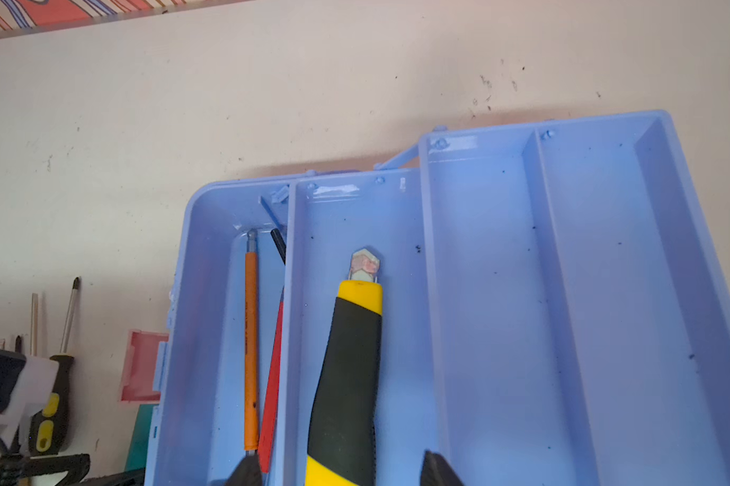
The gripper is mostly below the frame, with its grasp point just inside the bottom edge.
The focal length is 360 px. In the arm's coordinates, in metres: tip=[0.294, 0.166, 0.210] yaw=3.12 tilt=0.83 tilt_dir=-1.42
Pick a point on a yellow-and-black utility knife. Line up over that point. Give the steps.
Yellow-and-black utility knife: at (343, 443)
Going straight down, the gripper lands at: (368, 441)
Error right in the picture ≈ -0.014 m
Error up in the picture ≈ 0.000 m
Picture right, in the arm's axes = (cos(yaw), sin(yaw)) = (cos(3.12), sin(3.12)) = (-1.000, 0.022)
Picture up, in the arm's axes = (-sin(yaw), cos(yaw)) = (-0.022, -1.000)
Move = error right * picture right + error up * picture up = -0.014 * (-1.000, 0.022) + 0.000 * (-0.022, -1.000) = (0.014, 0.000) m
New position = tip + move = (0.294, 0.166) + (0.014, 0.000) = (0.308, 0.166) m
Distance to move = sqrt(0.014^2 + 0.000^2) = 0.014 m
Lined up already (within 0.02 m)? 0.014 < 0.02, so yes
